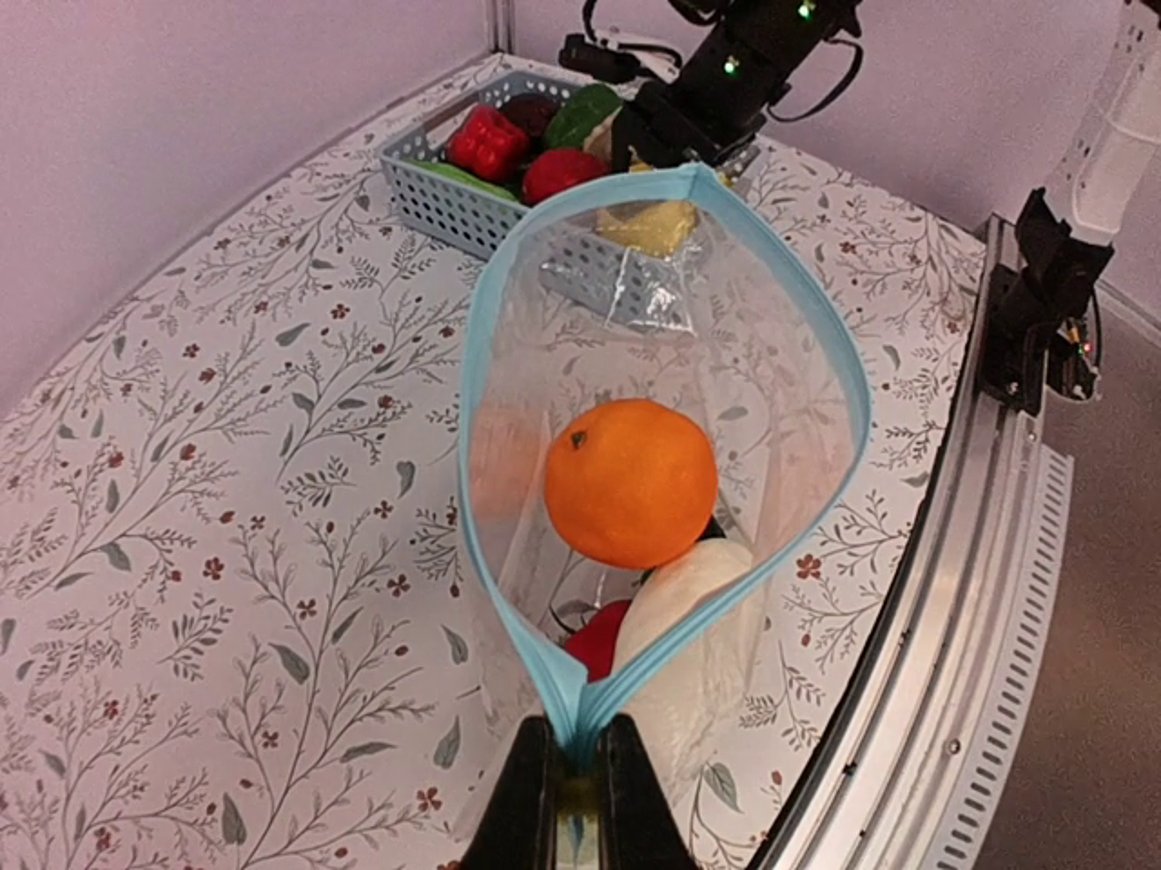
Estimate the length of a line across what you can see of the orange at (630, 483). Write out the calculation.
Physical size ~ 7.1 cm
Opposite edges: (545, 483), (715, 483)
Size in the image = 715 - 545 = 170 px
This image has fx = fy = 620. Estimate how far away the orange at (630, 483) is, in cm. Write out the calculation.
Distance from the camera = focal length * physical size / size in the image = 620 * 7.1 / 170 = 25.9 cm
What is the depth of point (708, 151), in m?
0.343
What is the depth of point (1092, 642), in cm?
33.3
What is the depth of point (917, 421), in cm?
44.0
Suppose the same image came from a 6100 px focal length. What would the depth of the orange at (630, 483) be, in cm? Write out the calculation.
Distance from the camera = focal length * physical size / size in the image = 6100 * 7.1 / 170 = 254.8 cm
